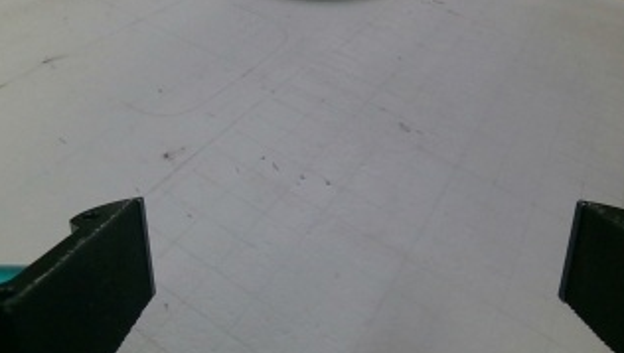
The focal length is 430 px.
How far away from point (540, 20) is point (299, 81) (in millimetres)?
298

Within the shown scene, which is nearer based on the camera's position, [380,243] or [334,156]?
[380,243]

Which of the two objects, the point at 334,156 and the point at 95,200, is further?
the point at 334,156

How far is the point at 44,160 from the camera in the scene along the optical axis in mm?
223

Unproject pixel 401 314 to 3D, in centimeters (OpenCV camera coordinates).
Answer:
(4.0, 6.2, 19.1)

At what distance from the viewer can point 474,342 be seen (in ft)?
0.610

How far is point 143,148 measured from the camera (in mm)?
238

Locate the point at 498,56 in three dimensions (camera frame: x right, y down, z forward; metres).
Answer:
(0.163, -0.105, 0.378)

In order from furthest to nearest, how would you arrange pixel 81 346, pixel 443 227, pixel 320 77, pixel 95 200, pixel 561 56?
pixel 561 56 → pixel 320 77 → pixel 443 227 → pixel 95 200 → pixel 81 346

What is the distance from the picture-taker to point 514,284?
0.689 feet

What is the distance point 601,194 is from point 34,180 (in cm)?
32.6

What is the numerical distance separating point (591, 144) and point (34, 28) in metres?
0.402

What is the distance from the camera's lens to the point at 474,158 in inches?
10.80

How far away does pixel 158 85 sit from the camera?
0.280 metres

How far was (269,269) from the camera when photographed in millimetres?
197

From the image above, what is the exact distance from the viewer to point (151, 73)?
28.7 cm

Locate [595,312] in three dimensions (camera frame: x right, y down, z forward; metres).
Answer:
(0.054, 0.026, 0.079)

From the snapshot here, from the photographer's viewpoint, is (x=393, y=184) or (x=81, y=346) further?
(x=393, y=184)

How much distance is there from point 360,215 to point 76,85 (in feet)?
0.633

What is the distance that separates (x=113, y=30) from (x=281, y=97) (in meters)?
0.139

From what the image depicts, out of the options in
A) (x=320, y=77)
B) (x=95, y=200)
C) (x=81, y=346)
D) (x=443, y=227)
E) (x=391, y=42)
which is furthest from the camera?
(x=391, y=42)

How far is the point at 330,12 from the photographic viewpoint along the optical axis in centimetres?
38.5

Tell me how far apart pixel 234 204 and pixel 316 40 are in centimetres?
18.4
